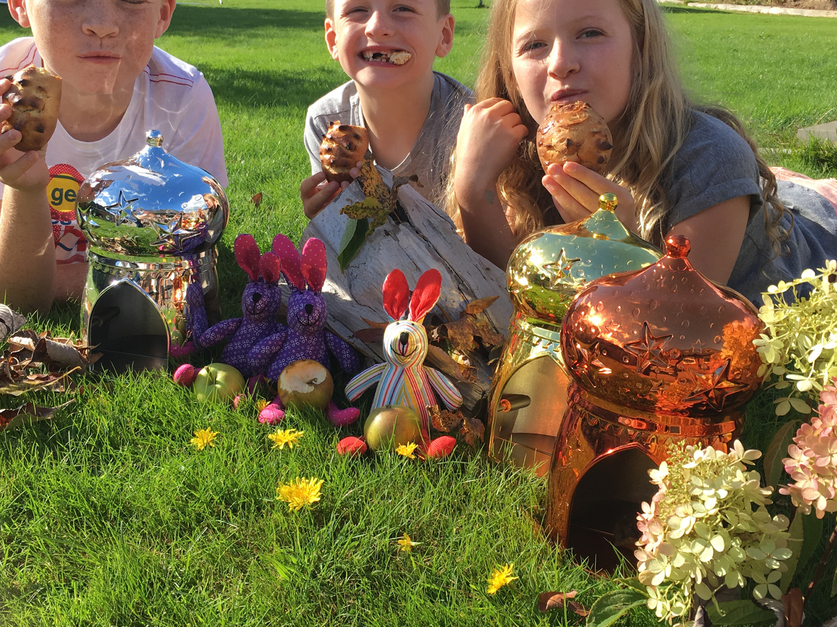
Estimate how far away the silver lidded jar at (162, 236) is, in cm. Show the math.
Opposite edges: (150, 130), (162, 369)
True size: about 21.7 cm
Apparent size = sqrt((162 - 150)^2 + (369 - 130)^2) = 239 px
Focal length: about 830 px
Distance from the camera = focal length * true size / apparent size = 830 * 21.7 / 239 = 75.4 cm
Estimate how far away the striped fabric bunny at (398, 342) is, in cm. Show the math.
Opposite edges: (425, 271), (425, 436)
True size: about 14.0 cm
Apparent size = 436 - 271 = 165 px
Distance from the camera = focal length * true size / apparent size = 830 * 14.0 / 165 = 70.4 cm
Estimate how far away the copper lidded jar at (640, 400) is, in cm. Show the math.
Opposite edges: (632, 272), (632, 562)
True size: about 17.6 cm
Apparent size = 562 - 272 = 290 px
Distance from the camera = focal length * true size / apparent size = 830 * 17.6 / 290 = 50.4 cm
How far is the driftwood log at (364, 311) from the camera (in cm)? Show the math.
Opposite edges: (303, 232), (492, 376)
True size: about 23.2 cm
Apparent size = sqrt((492 - 303)^2 + (376 - 232)^2) = 238 px
Distance from the camera = focal length * true size / apparent size = 830 * 23.2 / 238 = 80.9 cm
